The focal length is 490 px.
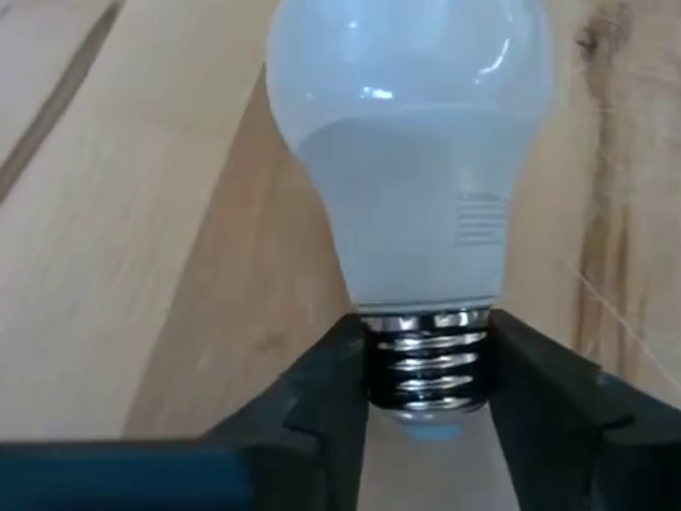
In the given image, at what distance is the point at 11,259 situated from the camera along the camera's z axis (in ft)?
0.39

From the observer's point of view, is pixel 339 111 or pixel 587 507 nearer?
pixel 587 507

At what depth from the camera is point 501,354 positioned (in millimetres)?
88

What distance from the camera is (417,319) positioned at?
88 mm

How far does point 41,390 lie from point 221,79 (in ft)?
0.29

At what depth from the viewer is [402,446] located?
4.16 inches

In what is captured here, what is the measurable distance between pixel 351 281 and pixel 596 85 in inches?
4.11

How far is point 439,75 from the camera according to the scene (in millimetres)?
83

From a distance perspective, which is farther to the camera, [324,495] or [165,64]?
[165,64]

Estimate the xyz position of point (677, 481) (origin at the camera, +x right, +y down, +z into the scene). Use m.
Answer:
(0.032, 0.021, 0.043)

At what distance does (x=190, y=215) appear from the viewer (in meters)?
0.12

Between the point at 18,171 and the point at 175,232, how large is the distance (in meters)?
0.04

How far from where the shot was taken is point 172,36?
0.467 ft

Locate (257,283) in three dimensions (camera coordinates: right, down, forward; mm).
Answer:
(-19, 7, 118)

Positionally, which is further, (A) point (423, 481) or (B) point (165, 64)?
(B) point (165, 64)

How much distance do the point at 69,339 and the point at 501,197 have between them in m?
0.10

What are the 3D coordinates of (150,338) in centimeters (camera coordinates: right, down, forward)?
(-4.2, 1.9, 11.3)

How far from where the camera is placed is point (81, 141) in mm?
130

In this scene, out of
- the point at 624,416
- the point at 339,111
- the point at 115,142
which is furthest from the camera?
the point at 115,142

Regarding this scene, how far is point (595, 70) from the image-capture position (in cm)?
14.3

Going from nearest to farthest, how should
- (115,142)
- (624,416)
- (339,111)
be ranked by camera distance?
(624,416), (339,111), (115,142)

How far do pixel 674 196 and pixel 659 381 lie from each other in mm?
53
